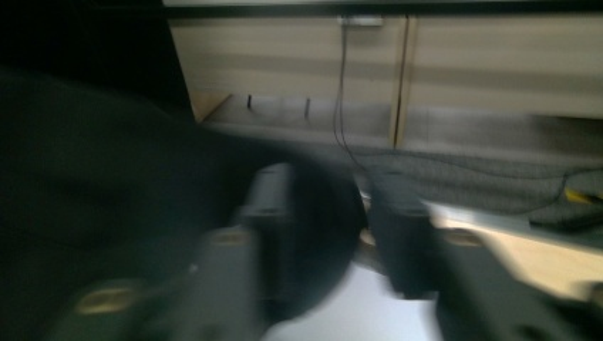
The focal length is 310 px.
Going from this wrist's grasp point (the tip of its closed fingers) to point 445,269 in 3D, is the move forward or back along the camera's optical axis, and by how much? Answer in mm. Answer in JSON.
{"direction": "back", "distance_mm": 51}

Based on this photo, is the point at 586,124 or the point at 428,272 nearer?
the point at 428,272

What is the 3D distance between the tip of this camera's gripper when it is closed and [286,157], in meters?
0.040

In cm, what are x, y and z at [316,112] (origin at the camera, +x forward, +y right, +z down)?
(181.5, 9.1, -33.5)

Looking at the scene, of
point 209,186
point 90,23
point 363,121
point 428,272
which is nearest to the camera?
point 428,272

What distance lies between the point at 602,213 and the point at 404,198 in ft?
4.906

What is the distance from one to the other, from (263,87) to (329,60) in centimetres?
37.1

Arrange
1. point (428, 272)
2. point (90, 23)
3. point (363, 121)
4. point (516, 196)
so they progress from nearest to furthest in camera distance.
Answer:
point (428, 272), point (90, 23), point (516, 196), point (363, 121)

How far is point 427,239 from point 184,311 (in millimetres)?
53

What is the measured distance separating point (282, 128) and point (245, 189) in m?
1.607

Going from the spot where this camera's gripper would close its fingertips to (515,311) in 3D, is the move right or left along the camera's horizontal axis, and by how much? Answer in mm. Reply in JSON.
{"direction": "right", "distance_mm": 26}

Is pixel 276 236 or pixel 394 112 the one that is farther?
pixel 394 112

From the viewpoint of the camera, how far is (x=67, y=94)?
21.1 centimetres

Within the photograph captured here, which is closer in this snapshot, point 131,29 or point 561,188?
point 131,29

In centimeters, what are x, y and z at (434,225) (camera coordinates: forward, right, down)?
(7.2, 3.1, 1.3)

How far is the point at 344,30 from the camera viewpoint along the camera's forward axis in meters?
1.207

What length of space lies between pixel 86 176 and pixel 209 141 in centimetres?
9.8

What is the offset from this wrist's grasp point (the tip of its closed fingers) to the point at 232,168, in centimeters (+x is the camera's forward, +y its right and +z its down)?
(5.2, -4.5, -0.7)

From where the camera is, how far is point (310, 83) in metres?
1.408

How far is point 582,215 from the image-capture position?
113.3 cm

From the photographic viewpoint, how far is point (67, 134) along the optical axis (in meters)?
0.207

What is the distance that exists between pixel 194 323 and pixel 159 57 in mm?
1312

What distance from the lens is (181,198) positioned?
176mm

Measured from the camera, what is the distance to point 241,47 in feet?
4.635

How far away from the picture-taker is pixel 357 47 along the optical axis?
4.054ft

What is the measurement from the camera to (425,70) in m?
1.220

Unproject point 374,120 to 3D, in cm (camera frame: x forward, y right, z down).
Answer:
(170.1, 40.6, -27.5)
